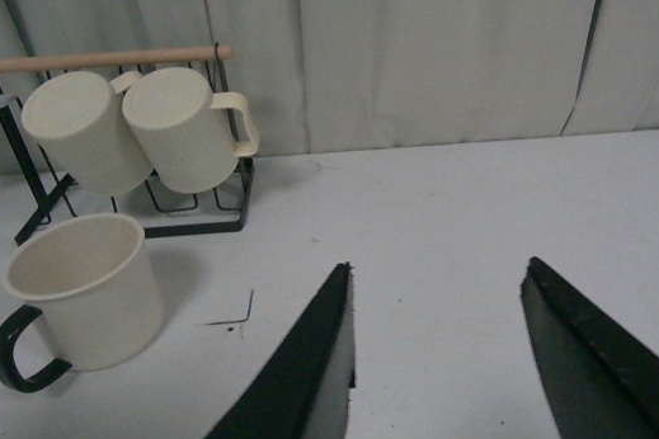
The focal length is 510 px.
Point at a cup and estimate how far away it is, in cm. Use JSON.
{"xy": [81, 274], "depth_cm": 40.9}
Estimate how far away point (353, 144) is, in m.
0.645
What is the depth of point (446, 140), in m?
0.656
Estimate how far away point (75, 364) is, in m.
0.368
